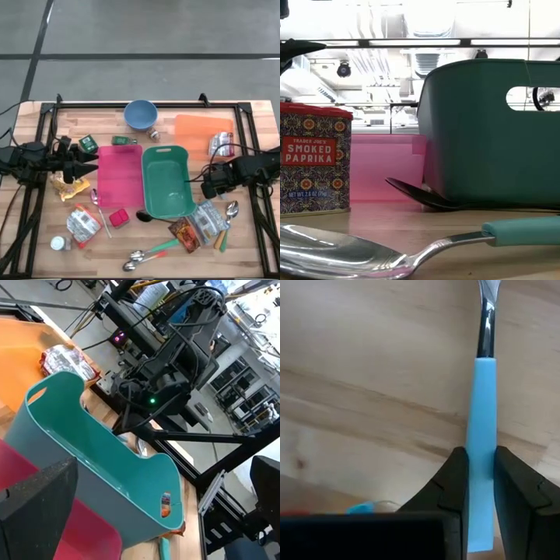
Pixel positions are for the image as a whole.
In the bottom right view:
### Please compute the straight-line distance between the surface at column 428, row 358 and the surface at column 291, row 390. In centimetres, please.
Going straight from the surface at column 428, row 358 to the surface at column 291, row 390 covers 6.5 centimetres.

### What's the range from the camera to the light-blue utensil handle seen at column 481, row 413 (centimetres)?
Looking through the camera, the light-blue utensil handle seen at column 481, row 413 is about 9.4 centimetres away.

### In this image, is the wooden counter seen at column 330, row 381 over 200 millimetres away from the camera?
no

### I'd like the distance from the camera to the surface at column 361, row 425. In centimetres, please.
The camera is separated from the surface at column 361, row 425 by 12.5 centimetres.

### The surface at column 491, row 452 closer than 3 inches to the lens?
no

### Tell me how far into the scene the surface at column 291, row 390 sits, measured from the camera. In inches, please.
The distance between the lens and the surface at column 291, row 390 is 4.9 inches.

